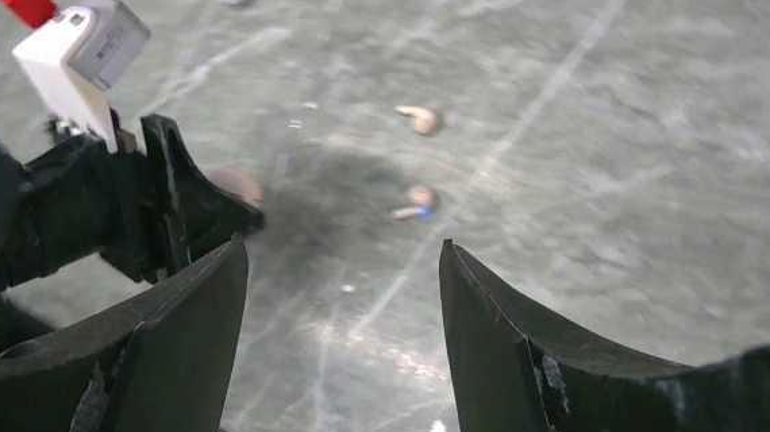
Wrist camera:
lateral gap to the earbuds near (x=415, y=200):
Right by 4.1 cm
estimated depth of the earbuds near (x=415, y=200):
35.7 cm
